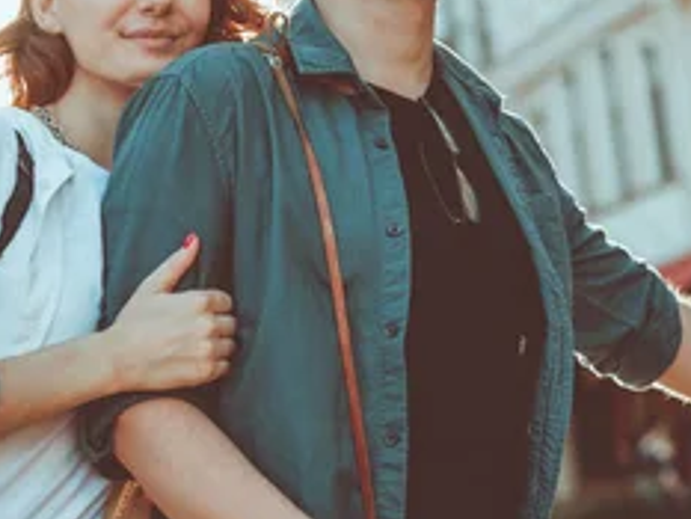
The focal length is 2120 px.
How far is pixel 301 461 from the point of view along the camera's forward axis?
7.94 feet

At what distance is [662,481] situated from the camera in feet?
76.1

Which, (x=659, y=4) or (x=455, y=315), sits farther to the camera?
(x=659, y=4)

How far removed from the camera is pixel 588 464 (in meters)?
29.9

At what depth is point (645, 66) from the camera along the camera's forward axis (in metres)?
27.2

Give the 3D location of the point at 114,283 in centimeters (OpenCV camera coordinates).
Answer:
(-28, 3, 253)

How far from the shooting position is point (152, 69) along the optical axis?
3066 mm

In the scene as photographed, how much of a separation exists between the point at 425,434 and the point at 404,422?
0.16ft

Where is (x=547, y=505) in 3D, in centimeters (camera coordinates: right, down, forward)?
(25, 31, 265)

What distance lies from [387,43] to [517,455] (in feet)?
1.85

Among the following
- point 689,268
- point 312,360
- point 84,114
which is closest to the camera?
point 312,360

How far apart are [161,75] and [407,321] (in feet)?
1.42

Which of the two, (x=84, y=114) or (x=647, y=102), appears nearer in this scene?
(x=84, y=114)

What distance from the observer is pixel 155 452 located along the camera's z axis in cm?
241

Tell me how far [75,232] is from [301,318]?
0.41 metres

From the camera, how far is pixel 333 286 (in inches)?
97.2

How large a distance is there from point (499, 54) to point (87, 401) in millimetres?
29865

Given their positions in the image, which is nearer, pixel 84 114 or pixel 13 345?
pixel 13 345

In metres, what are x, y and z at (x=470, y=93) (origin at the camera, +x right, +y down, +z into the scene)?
(0.17, -0.23, 2.91)

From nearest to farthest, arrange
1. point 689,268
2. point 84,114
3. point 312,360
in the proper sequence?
point 312,360
point 84,114
point 689,268

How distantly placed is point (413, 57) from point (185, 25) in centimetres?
47

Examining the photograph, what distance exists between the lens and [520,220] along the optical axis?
272 cm

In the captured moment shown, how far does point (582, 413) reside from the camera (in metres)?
29.7
